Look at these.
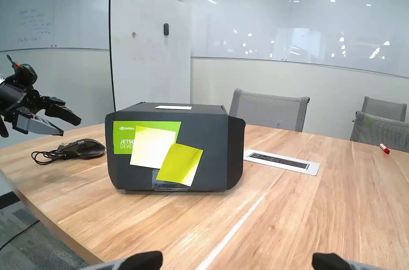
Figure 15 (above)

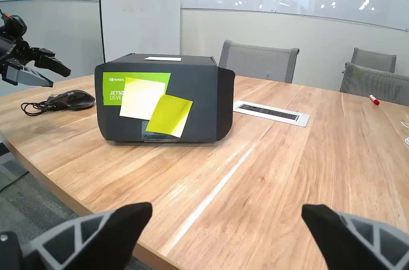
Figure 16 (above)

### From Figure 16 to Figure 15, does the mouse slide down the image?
yes

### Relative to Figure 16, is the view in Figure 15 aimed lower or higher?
higher

